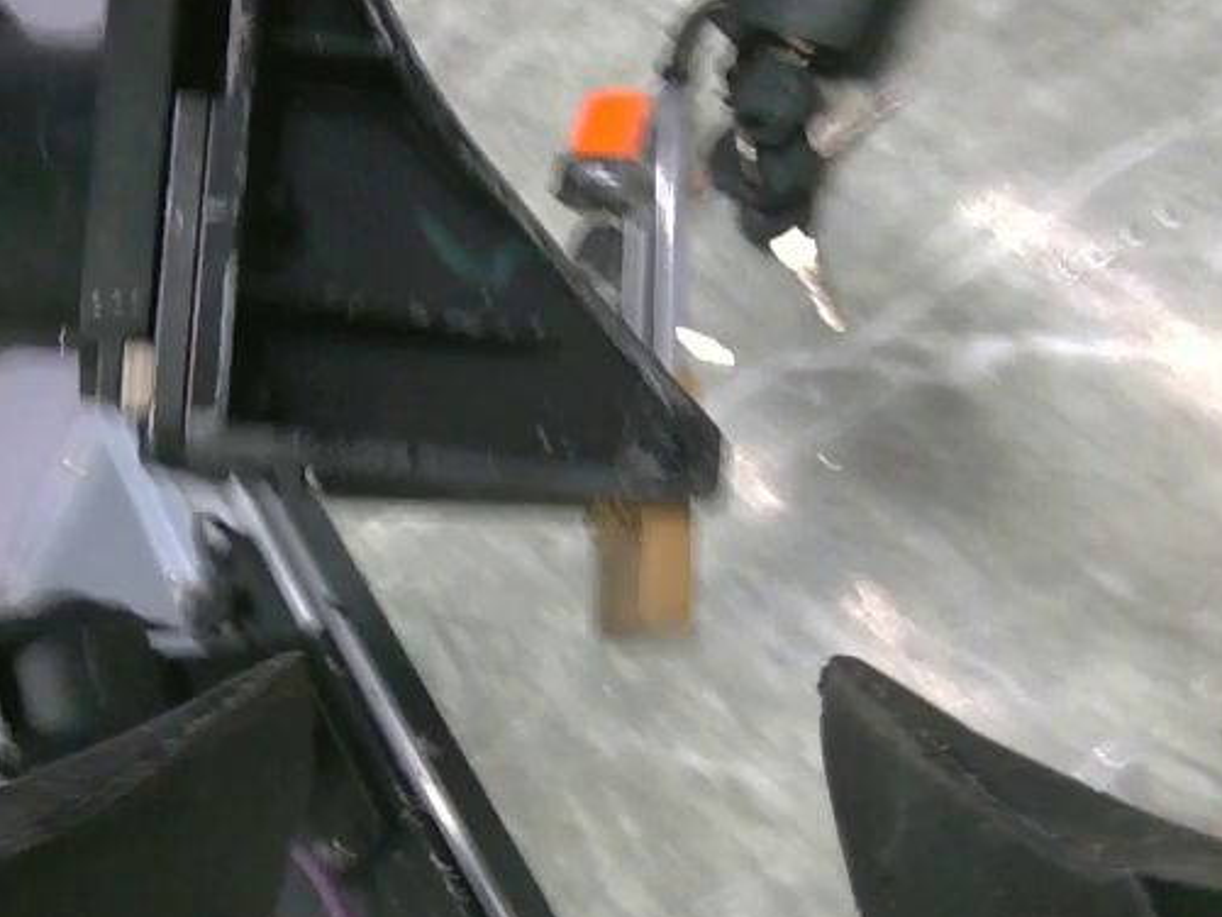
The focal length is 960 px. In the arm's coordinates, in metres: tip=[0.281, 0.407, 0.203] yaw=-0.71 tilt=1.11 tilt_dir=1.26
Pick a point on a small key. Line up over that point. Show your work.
Small key: at (796, 249)
Spot straight below the gripper: (961, 660)
Gap right in the picture: about -0.050 m
Gap up in the picture: about 0.141 m
Picture right, in the arm's axes = (cos(yaw), sin(yaw)) = (cos(-0.71), sin(-0.71)) = (0.758, -0.652)
Picture up, in the arm's axes = (-sin(yaw), cos(yaw)) = (0.652, 0.758)
Move = gap right * picture right + gap up * picture up = -0.050 * (0.758, -0.652) + 0.141 * (0.652, 0.758) = (0.054, 0.139) m
New position = tip + move = (0.281, 0.407) + (0.054, 0.139) = (0.335, 0.546) m
Distance to move = sqrt(0.054^2 + 0.139^2) = 0.149 m
Already lined up (within 0.02 m)? 0.149 >= 0.02, so no
